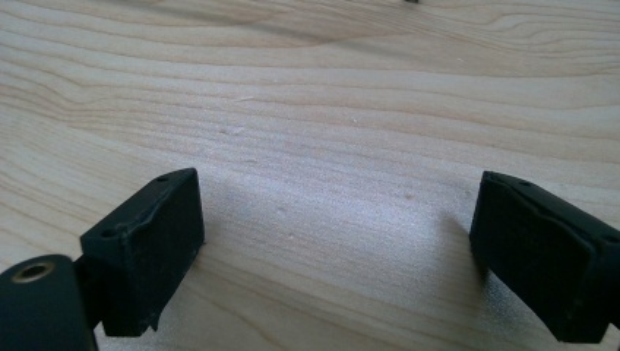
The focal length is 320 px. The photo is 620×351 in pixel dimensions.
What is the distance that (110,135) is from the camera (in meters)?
0.117

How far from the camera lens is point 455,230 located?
101 millimetres

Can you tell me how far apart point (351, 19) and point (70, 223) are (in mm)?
136

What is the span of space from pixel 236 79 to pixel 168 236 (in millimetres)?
78

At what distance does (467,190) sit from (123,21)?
6.36 inches

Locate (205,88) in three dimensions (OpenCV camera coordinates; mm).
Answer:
(-41, -35, 126)

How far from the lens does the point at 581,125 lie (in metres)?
0.118

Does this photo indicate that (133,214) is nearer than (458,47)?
Yes

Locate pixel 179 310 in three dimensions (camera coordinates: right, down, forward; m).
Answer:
(-0.037, 0.039, 0.090)

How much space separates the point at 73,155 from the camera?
0.113 m

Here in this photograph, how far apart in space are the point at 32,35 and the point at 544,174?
21.5 cm

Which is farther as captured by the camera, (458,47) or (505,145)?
(458,47)

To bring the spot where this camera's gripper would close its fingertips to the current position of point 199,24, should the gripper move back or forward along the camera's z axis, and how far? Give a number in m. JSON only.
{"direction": "forward", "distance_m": 0.030}

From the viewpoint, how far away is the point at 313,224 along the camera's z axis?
10.2cm

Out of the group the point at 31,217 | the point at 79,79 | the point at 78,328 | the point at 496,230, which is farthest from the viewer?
the point at 79,79

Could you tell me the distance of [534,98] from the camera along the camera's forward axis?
124 mm

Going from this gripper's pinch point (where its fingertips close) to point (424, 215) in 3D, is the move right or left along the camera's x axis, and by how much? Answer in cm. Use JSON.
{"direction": "right", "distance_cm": 2.8}

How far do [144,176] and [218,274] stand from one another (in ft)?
0.145

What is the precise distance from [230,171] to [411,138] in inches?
2.60

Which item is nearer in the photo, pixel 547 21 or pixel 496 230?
pixel 496 230

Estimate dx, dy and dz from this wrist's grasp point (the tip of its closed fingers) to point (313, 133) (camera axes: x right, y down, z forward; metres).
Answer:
(-0.007, -0.022, 0.004)

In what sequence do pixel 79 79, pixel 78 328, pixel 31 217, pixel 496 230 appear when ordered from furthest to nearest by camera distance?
1. pixel 79 79
2. pixel 31 217
3. pixel 496 230
4. pixel 78 328

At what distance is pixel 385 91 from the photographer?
0.125 meters

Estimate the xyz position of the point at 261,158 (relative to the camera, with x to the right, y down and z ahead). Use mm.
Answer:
(-17, -6, 112)

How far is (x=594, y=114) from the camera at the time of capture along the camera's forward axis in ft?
0.395

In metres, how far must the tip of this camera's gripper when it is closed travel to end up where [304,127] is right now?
0.027

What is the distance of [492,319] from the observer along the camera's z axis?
0.089 meters
